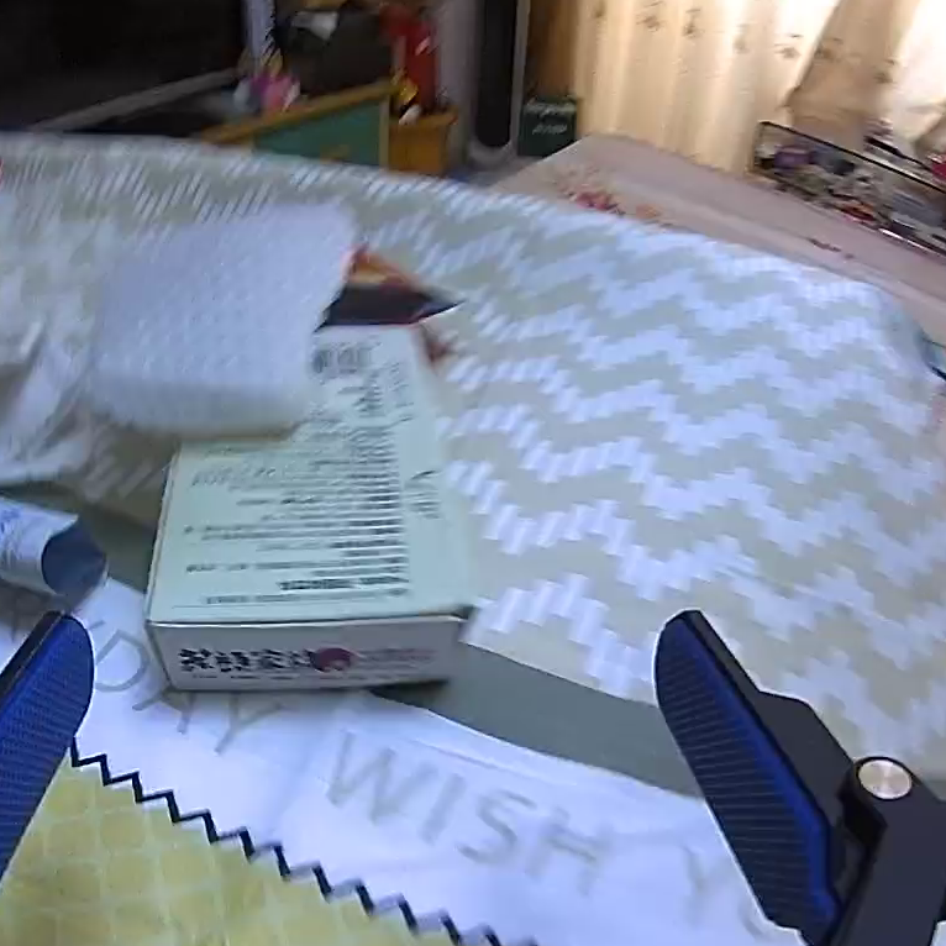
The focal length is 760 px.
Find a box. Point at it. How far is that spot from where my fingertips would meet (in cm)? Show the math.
Where the fingertips would meet: pixel (380, 629), depth ~ 12.9 cm
Box: pixel (306, 561), depth ~ 17.4 cm
Forward = object depth - fingertip depth = 17.4 - 12.9 = 4.5 cm
Right of the fingertips ~ -1.7 cm
Down from the fingertips ~ -0.4 cm
Distance = sqrt(forward**2 + right**2 + down**2) = sqrt(4.5**2 + (-1.7)**2 + (-0.4)**2) = 4.8 cm
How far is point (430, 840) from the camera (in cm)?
15.0
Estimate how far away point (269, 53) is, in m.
1.845
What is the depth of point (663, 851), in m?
0.144
